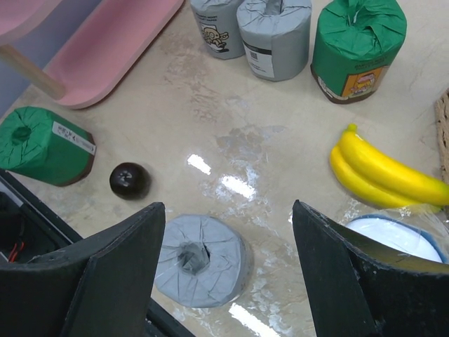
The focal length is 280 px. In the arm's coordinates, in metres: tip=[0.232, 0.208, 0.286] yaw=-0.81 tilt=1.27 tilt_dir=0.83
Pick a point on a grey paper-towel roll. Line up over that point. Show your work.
Grey paper-towel roll: pixel (275, 26)
Spot straight below the gripper: (271, 255)
Gap right in the picture ~ 0.031 m
Gap up in the picture ~ 0.301 m
Picture right, in the arm's axes = (cos(yaw), sin(yaw)) = (cos(-0.81), sin(-0.81)) = (0.689, -0.724)
Picture up, in the arm's axes = (-sin(yaw), cos(yaw)) = (0.724, 0.689)
Move = gap right * picture right + gap up * picture up = 0.031 * (0.689, -0.724) + 0.301 * (0.724, 0.689) = (0.239, 0.185) m
Goal = tip + move = (0.232, 0.208) + (0.239, 0.185) = (0.471, 0.393) m
Length of the move = sqrt(0.239**2 + 0.185**2) = 0.302 m
Lined up before moving (within 0.02 m)? 0.302 >= 0.02, so no
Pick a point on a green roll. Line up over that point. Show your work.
Green roll: pixel (45, 149)
Spot straight below the gripper: (271, 255)
Gap right in the picture ~ -0.324 m
Gap up in the picture ~ 0.150 m
Picture right, in the arm's axes = (cos(yaw), sin(yaw)) = (cos(-0.81), sin(-0.81)) = (0.689, -0.724)
Picture up, in the arm's axes = (-sin(yaw), cos(yaw)) = (0.724, 0.689)
Move = gap right * picture right + gap up * picture up = -0.324 * (0.689, -0.724) + 0.150 * (0.724, 0.689) = (-0.115, 0.338) m
Goal = tip + move = (0.232, 0.208) + (-0.115, 0.338) = (0.117, 0.546) m
Length of the move = sqrt((-0.115)**2 + 0.338**2) = 0.357 m
Lined up before moving (within 0.02 m)? 0.357 >= 0.02, so no
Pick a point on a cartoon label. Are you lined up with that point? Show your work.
Cartoon label: pixel (259, 57)
Spot straight below the gripper: (271, 255)
Gap right in the picture ~ 0.003 m
Gap up in the picture ~ 0.296 m
Picture right, in the arm's axes = (cos(yaw), sin(yaw)) = (cos(-0.81), sin(-0.81)) = (0.689, -0.724)
Picture up, in the arm's axes = (-sin(yaw), cos(yaw)) = (0.724, 0.689)
Move = gap right * picture right + gap up * picture up = 0.003 * (0.689, -0.724) + 0.296 * (0.724, 0.689) = (0.216, 0.202) m
Goal = tip + move = (0.232, 0.208) + (0.216, 0.202) = (0.448, 0.410) m
Length of the move = sqrt(0.216**2 + 0.202**2) = 0.296 m
Lined up (within 0.02 m)? 0.296 >= 0.02, so no
